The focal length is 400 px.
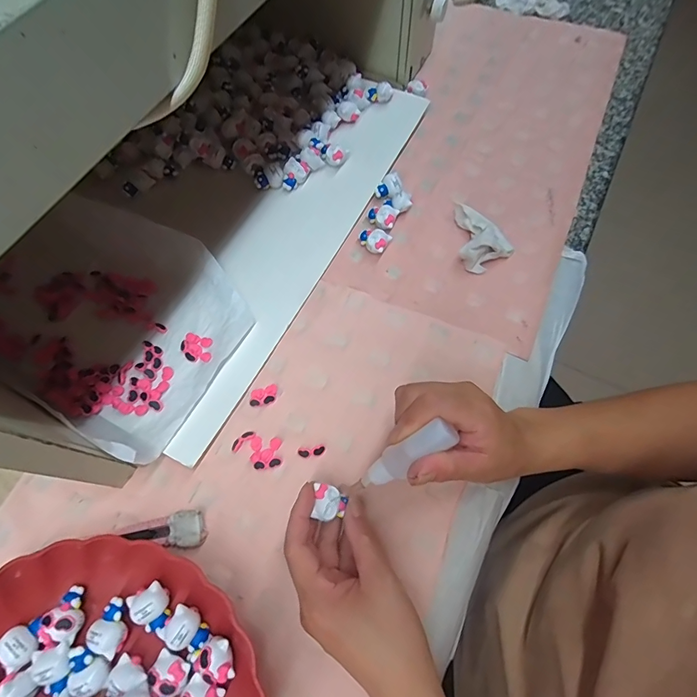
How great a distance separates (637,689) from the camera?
8.29 inches

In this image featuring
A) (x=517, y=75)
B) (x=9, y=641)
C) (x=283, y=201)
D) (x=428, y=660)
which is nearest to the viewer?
(x=428, y=660)

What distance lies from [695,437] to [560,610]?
0.552ft

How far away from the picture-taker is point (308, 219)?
0.457 meters

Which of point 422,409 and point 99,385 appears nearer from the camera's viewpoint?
point 422,409

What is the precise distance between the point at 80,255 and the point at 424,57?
53.5 centimetres

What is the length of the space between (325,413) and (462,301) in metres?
0.180

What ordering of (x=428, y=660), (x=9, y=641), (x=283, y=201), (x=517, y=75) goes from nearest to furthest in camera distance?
(x=428, y=660) → (x=9, y=641) → (x=283, y=201) → (x=517, y=75)

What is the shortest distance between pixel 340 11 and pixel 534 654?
0.730 metres

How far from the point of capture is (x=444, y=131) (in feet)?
1.743

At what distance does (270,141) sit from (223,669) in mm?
512

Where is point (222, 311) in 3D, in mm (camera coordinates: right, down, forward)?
(-123, -36, 390)

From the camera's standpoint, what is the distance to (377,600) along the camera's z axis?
25.8 centimetres

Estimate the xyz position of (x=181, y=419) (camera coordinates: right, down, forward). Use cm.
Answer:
(-14.5, 6.2, 34.8)

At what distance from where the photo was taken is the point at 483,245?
1.335ft

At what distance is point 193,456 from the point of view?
0.342 metres

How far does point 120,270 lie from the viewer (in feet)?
1.346

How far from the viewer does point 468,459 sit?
10.67 inches

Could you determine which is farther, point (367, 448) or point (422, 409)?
point (367, 448)

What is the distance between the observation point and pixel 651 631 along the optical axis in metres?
0.221

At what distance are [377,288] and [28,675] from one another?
1.341 ft

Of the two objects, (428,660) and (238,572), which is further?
(238,572)

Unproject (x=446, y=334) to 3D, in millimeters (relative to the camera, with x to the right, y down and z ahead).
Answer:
(97, -14, 396)
